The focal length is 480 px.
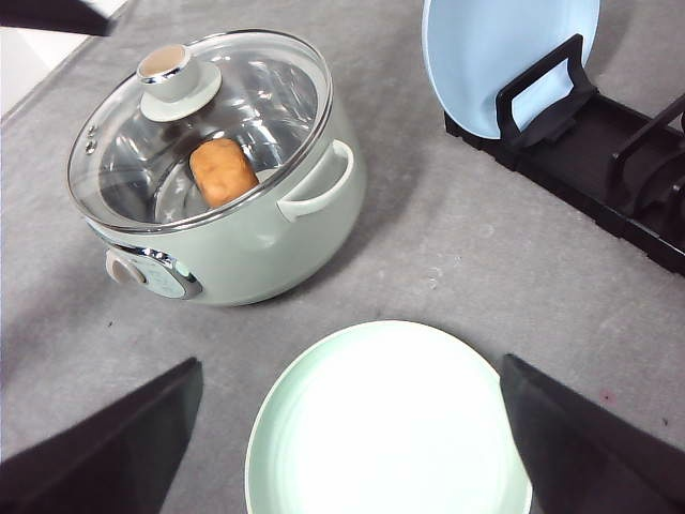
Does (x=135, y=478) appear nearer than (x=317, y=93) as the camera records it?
Yes

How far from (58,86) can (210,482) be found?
2.396 feet

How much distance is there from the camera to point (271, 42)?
448 mm

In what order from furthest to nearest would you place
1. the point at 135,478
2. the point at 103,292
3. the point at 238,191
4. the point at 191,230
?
1. the point at 103,292
2. the point at 238,191
3. the point at 191,230
4. the point at 135,478

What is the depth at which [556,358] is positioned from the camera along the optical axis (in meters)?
0.368

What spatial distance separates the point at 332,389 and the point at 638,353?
230 millimetres

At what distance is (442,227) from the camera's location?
0.460 m

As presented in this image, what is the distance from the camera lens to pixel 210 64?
0.392 meters

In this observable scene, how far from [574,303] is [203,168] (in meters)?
0.338

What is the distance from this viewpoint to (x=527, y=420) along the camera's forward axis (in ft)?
0.357

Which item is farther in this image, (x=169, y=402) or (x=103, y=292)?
(x=103, y=292)

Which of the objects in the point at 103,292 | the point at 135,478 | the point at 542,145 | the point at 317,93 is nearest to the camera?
the point at 135,478

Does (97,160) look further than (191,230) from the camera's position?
Yes

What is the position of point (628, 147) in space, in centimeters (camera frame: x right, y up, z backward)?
(21.0, 8.2, -36.9)

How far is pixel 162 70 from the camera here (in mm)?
366

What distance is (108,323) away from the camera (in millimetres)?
495

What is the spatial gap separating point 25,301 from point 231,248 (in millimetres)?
328

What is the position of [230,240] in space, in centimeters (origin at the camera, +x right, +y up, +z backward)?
(-9.1, 1.1, -36.4)

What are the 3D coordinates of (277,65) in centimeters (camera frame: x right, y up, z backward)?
(-6.9, 17.6, -45.1)

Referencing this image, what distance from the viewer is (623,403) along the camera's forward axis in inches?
13.40

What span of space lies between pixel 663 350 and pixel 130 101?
48.0 centimetres

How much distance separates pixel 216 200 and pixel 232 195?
0.016 meters

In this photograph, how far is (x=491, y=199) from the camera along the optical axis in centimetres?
46.4
